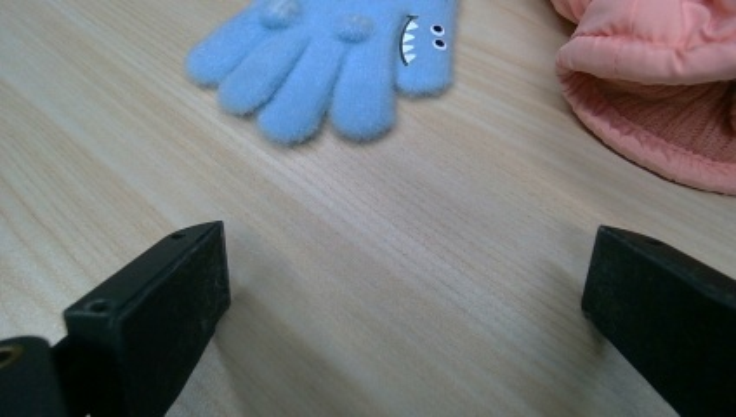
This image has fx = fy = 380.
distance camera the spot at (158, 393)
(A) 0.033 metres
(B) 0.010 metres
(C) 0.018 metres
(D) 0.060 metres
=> (D)
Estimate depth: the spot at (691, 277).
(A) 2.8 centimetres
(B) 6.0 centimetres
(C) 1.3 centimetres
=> (B)
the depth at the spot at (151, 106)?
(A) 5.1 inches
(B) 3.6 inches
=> (A)
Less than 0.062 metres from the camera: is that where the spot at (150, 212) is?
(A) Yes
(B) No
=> (B)
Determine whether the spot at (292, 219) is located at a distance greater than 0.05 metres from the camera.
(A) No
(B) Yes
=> (B)
